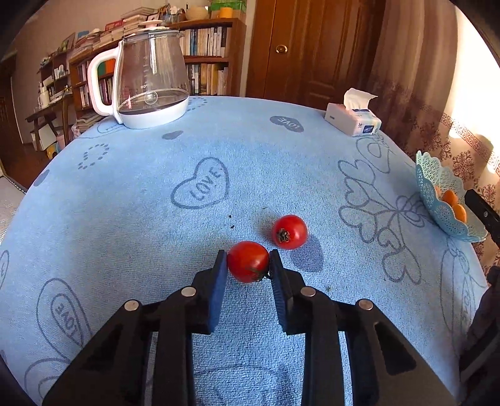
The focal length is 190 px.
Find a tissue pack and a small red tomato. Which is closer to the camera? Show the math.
Tissue pack: at (353, 117), depth: about 33.4 cm
Small red tomato: at (247, 257), depth: about 11.1 cm
Compare the depths: 11.1 < 33.4
Closer to the camera: small red tomato
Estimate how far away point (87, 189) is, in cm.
16.8
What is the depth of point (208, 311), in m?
0.07
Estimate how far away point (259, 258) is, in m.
0.11
